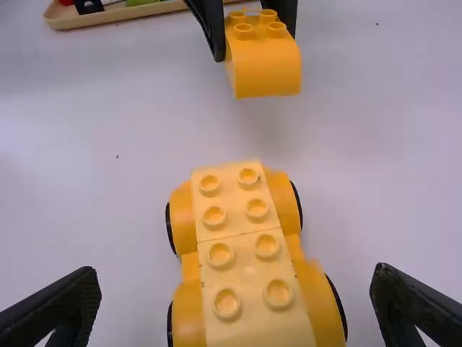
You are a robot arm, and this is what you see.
1. Would sliding the pale yellow block at pixel (x=232, y=195) rightward in the image start closing the horizontal gap to the black wheel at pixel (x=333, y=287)?
yes
2. After a horizontal flip of the picture, would the pale yellow block at pixel (x=232, y=195) sit further to the left or right than the black wheel?
right
